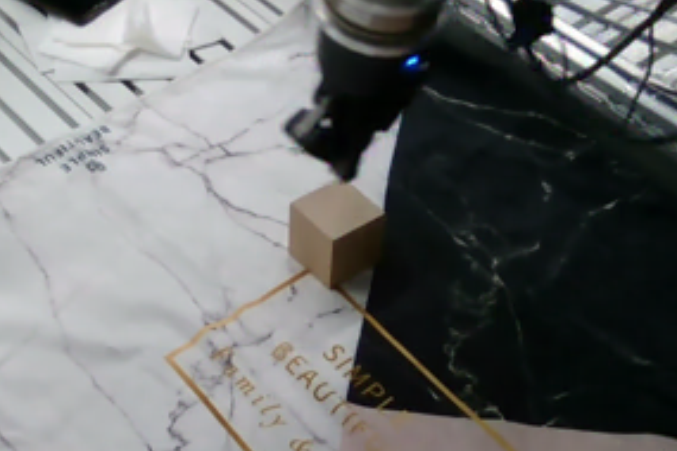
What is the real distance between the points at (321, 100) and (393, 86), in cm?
5.4
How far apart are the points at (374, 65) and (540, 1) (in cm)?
19.8
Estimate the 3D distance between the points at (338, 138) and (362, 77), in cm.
9.6
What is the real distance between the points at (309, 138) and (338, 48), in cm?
7.1
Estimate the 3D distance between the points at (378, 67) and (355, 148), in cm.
11.2
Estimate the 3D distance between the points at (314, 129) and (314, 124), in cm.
0.6
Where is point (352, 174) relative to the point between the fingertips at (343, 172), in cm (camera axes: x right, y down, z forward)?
0.7, 0.4, -0.9
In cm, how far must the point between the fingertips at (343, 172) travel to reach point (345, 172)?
1.7
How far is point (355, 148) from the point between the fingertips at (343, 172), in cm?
4.8
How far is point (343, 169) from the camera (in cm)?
85.1
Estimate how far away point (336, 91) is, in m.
0.747
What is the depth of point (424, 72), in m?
0.804
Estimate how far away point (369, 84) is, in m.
0.729
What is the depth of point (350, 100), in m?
0.765
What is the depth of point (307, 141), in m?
0.766
